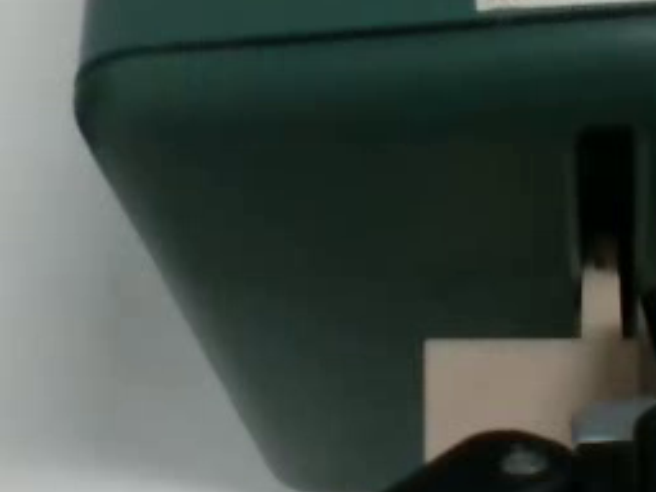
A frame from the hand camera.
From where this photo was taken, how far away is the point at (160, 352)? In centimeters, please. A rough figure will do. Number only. 35
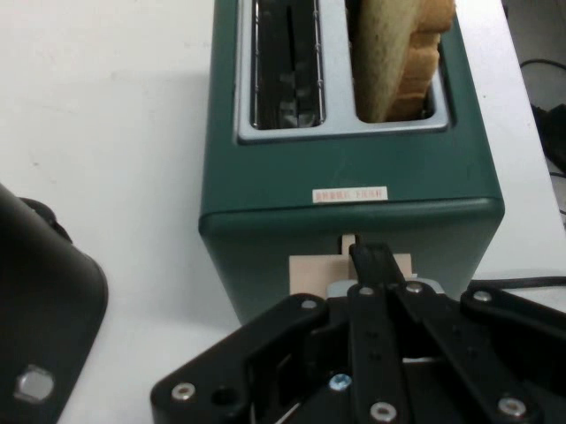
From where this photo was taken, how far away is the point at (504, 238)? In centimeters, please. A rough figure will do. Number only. 38
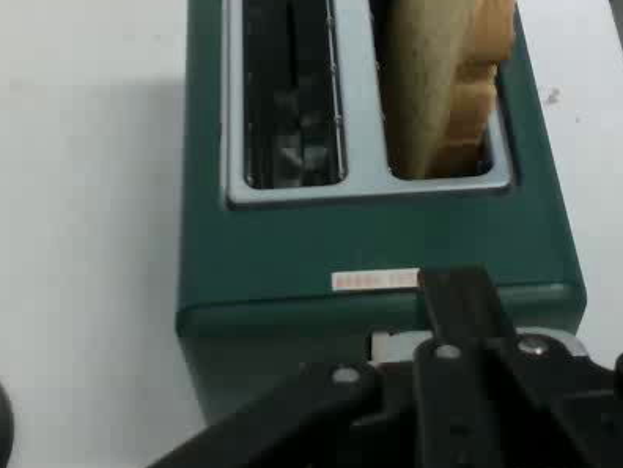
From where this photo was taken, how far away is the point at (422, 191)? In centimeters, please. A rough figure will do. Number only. 32
